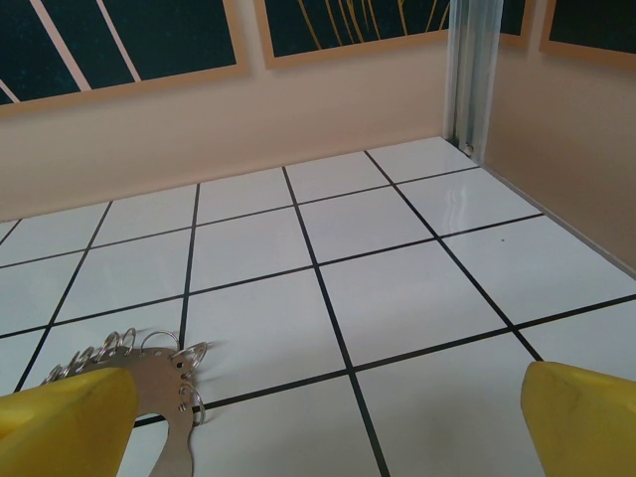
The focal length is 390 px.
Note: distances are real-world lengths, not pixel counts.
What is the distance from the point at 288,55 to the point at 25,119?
29.5 cm

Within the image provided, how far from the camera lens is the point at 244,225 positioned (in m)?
0.36

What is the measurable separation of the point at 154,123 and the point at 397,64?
295 mm

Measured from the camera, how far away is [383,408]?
199 mm

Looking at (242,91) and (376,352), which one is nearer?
(376,352)

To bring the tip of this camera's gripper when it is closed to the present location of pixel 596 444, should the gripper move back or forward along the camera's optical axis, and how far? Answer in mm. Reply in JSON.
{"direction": "back", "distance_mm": 24}

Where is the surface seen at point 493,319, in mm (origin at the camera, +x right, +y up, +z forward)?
(107, -47, 237)

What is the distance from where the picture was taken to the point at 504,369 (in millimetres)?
208

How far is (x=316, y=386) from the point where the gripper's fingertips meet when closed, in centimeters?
12.9

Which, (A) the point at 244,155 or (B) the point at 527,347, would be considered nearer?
(B) the point at 527,347

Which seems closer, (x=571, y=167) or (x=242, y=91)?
(x=571, y=167)

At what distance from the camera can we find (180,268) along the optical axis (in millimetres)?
320

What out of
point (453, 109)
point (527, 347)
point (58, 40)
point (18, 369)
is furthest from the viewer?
point (453, 109)

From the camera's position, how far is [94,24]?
390 mm

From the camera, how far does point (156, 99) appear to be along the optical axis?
1.431ft

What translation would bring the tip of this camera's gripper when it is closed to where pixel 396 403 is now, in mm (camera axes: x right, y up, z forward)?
(38, -48, 107)

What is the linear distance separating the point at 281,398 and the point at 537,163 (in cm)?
35.5

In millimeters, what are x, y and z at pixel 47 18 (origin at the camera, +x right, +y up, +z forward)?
(-264, 219, 380)

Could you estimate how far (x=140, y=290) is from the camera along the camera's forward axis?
0.992 feet

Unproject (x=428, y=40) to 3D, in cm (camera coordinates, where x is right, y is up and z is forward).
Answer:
(13.1, 23.9, 46.1)

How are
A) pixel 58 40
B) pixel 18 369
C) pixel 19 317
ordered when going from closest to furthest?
pixel 18 369 → pixel 19 317 → pixel 58 40

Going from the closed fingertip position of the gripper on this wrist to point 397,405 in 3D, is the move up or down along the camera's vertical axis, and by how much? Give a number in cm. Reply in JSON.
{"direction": "down", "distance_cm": 4.9}

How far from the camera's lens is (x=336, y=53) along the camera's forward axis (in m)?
0.45

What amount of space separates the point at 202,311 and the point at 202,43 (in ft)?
0.99

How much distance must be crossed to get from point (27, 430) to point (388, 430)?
161 mm

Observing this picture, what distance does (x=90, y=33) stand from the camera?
0.39m

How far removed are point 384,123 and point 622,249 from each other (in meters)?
0.29
